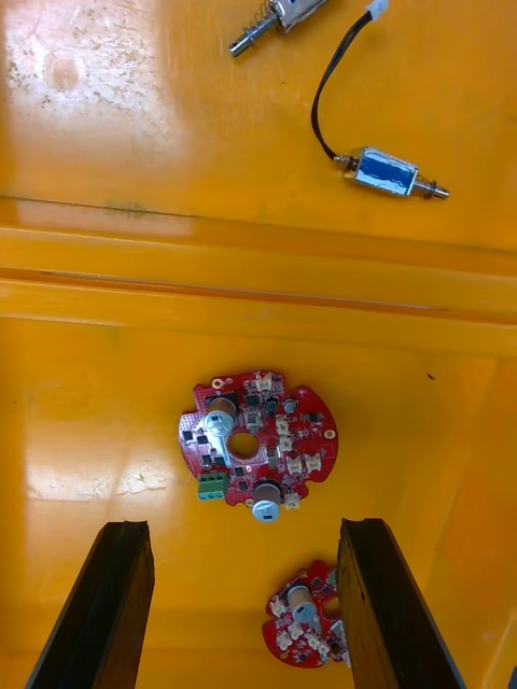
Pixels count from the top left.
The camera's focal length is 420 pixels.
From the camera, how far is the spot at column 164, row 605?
29.5cm.
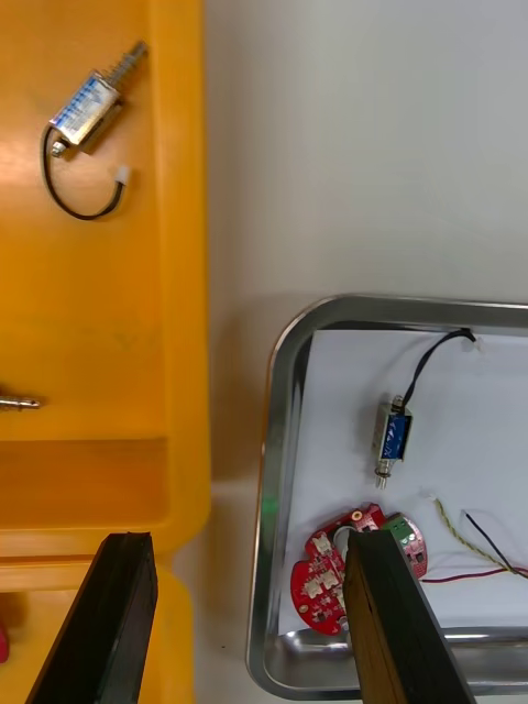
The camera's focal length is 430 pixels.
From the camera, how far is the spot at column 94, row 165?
20.0cm.
